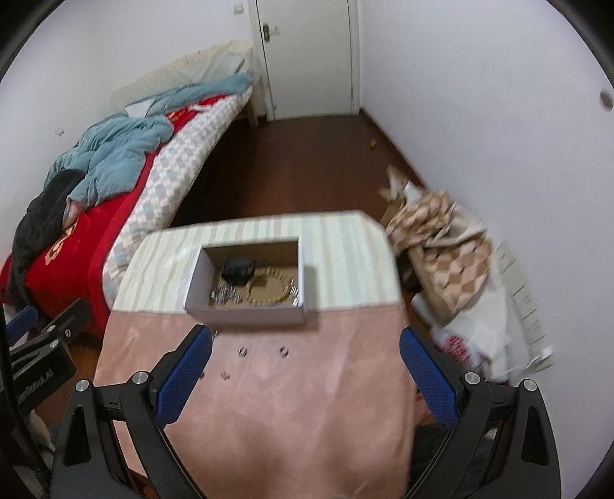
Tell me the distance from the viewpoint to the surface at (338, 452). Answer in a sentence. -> The camera is separated from the surface at (338, 452) by 0.234 metres.
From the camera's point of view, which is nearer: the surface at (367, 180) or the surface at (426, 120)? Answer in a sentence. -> The nearer to the camera, of the surface at (367, 180) and the surface at (426, 120), is the surface at (426, 120).
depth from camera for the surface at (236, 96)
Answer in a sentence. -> Relative to the camera, the surface at (236, 96) sits at a depth of 1.273 metres.
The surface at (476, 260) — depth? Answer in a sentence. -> The distance from the camera to the surface at (476, 260) is 0.598 metres.
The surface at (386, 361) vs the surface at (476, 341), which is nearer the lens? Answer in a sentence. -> Comparing how far the surface at (386, 361) and the surface at (476, 341) are from the camera, the nearer is the surface at (386, 361).
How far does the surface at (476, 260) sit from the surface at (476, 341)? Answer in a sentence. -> The actual distance between the surface at (476, 341) and the surface at (476, 260) is close to 0.251 metres.
